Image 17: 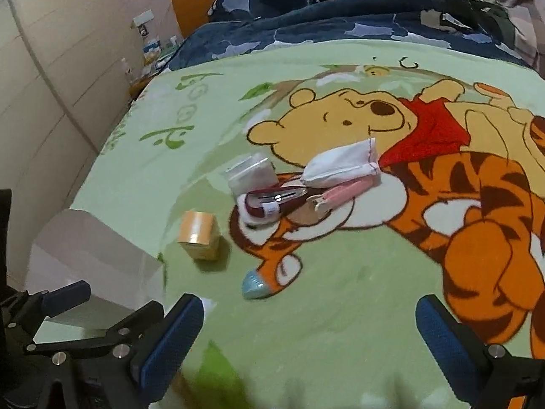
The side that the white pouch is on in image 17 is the right.
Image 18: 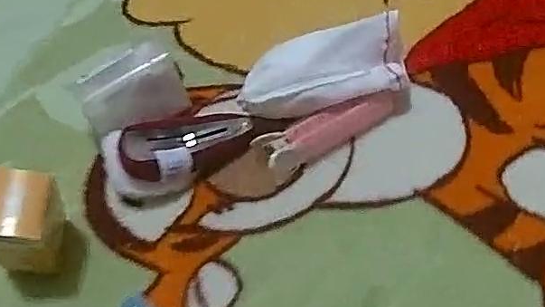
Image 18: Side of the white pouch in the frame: right.
